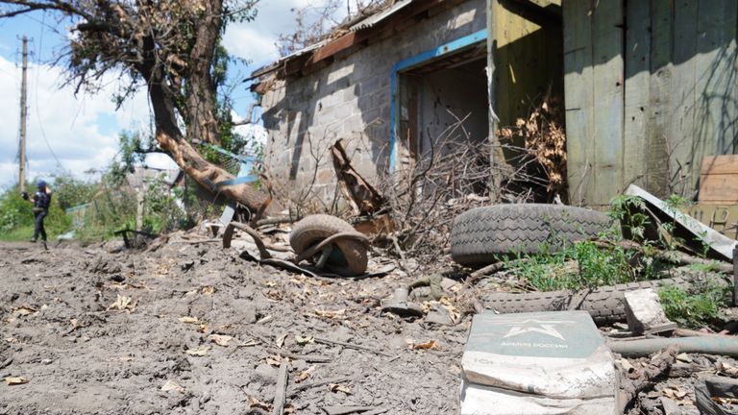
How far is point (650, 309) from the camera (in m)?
2.619
